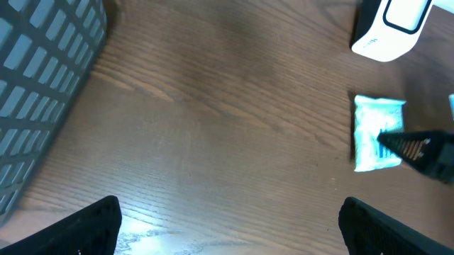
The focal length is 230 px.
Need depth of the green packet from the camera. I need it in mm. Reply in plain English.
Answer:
Close to 410 mm.
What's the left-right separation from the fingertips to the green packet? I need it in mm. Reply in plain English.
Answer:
For the green packet: 270 mm right.
